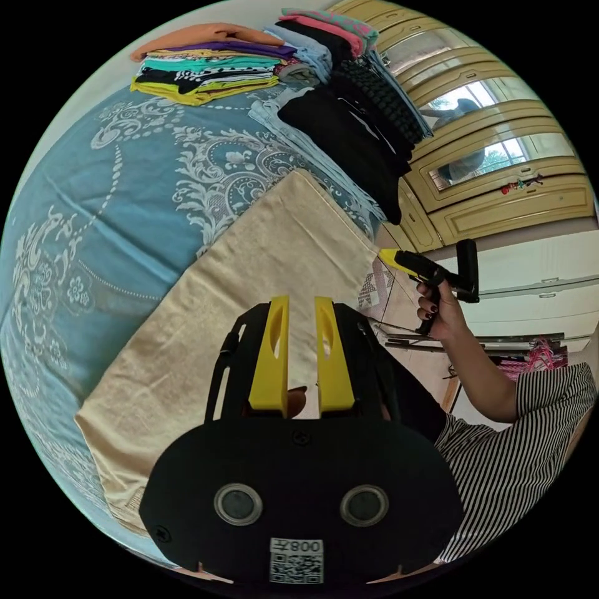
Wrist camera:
**Question:** Who's farther from the camera here, the spot at pixel column 314, row 251 or the spot at pixel column 181, row 407? Tell me briefly.
**Answer:** It's the spot at pixel column 314, row 251.

**Question:** What distance separates the spot at pixel column 267, row 187 from the camera? (Unit: inches) Tell me briefly.
**Answer:** Looks like 13 inches.

**Question:** Estimate how far the spot at pixel column 344, row 412 lies from the spot at pixel column 381, row 168 in the physical scene. (Unit: inches) Tell me briefly.
**Answer:** Somewhere around 28 inches.

**Question:** Measure how far the spot at pixel column 181, row 407 and the spot at pixel column 267, row 187 are from each other. (Unit: inches) Tell me briefly.
**Answer:** About 18 inches.

**Question:** I'm checking: the spot at pixel column 344, row 412 further than 1.9 inches from the camera? (yes/no)
**Answer:** Yes

